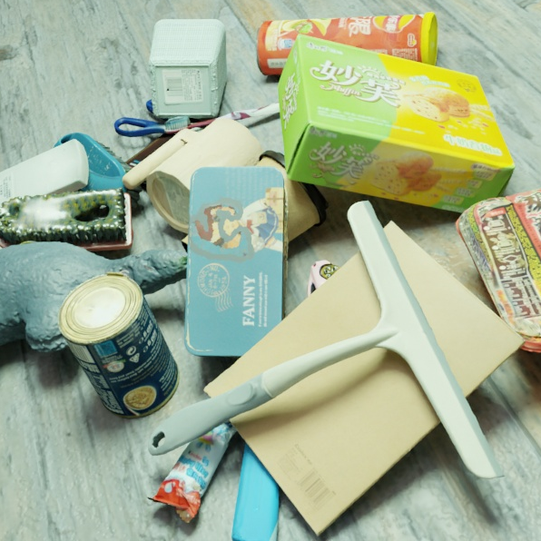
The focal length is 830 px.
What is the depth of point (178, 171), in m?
0.84
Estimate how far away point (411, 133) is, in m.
0.79
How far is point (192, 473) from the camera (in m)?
0.66
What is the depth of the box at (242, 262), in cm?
74.1
